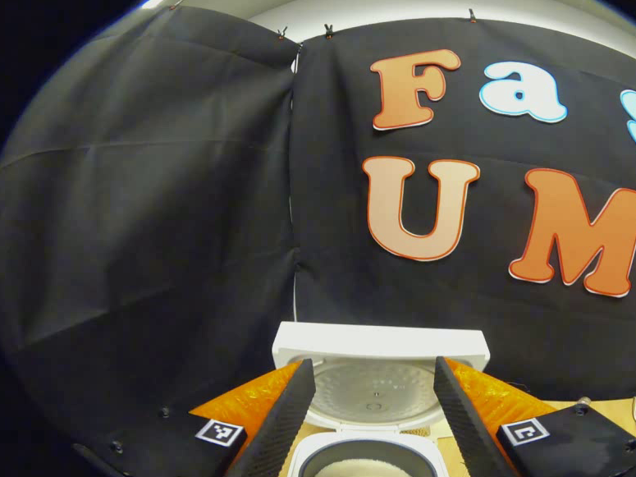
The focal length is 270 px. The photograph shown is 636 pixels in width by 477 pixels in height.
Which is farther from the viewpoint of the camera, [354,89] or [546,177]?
[354,89]

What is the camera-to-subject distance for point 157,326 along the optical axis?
546mm

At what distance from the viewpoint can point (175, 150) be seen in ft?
1.854

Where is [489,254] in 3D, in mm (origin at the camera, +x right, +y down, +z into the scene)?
(407, 37, 529)

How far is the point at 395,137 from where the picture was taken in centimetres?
68.5

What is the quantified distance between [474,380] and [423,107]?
75.3cm

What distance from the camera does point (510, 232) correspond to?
486 millimetres

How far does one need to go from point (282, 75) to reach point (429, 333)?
107.6 cm

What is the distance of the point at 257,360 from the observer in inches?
33.73

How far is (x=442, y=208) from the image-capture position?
1.999 ft

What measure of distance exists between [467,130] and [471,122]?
0.030 metres

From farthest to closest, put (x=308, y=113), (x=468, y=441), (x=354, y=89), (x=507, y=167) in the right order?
(x=308, y=113), (x=354, y=89), (x=507, y=167), (x=468, y=441)

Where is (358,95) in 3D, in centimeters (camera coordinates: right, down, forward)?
(10.6, -54.7, 75.5)

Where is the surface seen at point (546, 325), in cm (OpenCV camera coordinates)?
(53.4, 23.1, 41.2)

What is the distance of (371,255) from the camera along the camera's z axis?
79.3cm

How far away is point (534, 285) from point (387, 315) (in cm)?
44.6

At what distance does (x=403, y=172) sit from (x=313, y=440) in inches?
28.94

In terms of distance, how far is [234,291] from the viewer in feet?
2.527

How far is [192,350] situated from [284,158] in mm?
769

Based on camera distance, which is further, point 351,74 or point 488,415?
point 351,74

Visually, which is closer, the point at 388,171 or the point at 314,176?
the point at 388,171

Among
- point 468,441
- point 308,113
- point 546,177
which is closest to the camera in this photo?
point 468,441

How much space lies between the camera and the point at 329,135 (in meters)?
0.850
